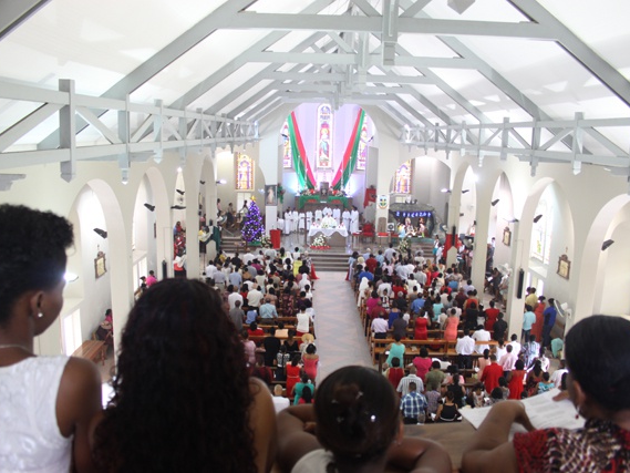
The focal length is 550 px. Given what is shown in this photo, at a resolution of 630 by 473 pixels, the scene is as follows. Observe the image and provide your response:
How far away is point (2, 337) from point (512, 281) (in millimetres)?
12295

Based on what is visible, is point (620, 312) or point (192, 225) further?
point (192, 225)

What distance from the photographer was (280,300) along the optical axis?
12265 millimetres

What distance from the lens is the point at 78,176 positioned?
7.13 m

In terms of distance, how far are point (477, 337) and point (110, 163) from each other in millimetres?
7049

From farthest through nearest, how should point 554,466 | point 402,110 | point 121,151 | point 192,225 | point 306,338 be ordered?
point 402,110, point 192,225, point 306,338, point 121,151, point 554,466

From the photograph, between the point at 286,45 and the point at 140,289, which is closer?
the point at 286,45

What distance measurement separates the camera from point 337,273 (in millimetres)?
18213

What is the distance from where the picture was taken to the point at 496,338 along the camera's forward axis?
10.7 m

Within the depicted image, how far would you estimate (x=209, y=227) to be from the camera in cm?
1878

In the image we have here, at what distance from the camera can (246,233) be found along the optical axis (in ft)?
66.9

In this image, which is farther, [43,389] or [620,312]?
[620,312]

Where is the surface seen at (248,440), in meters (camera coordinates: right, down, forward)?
(-0.18, 0.54, 1.46)

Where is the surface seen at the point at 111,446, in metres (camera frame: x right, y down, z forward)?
(-0.52, 0.54, 1.40)

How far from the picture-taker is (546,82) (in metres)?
7.43

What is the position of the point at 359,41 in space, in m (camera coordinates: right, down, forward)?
(0.75, -3.31, 9.29)

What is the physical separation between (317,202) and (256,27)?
60.4 ft

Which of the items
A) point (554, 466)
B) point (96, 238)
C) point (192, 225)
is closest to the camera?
point (554, 466)

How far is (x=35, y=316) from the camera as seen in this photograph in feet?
5.16

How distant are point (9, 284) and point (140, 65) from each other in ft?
17.7

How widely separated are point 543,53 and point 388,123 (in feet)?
47.8

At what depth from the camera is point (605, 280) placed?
11421 millimetres

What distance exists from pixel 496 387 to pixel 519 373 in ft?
2.23
